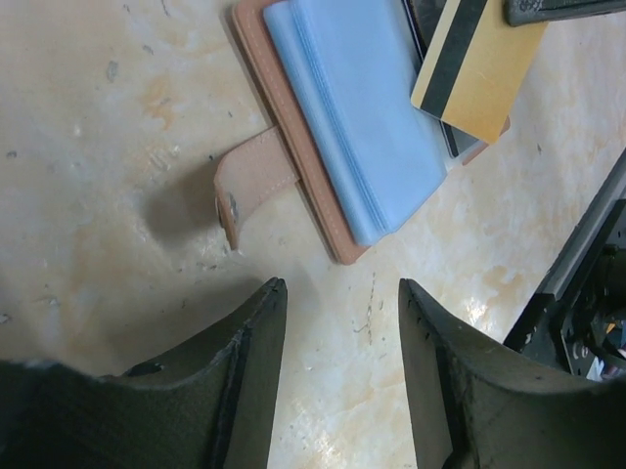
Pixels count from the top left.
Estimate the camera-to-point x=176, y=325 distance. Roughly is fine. About 0.14 meters.
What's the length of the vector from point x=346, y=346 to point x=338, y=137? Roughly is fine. About 0.09 meters.
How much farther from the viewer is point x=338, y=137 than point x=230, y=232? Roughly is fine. About 0.04 meters.
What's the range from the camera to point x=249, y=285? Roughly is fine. About 0.15 meters.
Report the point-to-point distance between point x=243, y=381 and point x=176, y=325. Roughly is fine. About 0.06 meters.
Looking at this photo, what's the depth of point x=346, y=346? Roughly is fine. About 0.18 meters.
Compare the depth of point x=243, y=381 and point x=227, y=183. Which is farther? Point x=227, y=183.
